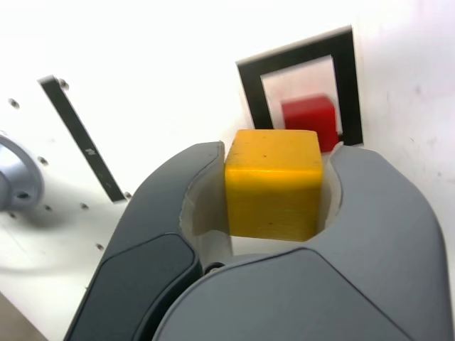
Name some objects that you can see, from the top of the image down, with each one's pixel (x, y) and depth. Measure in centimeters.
- red cube: [317, 114]; 22.2 cm
- silver metal cylinder: [21, 182]; 31.3 cm

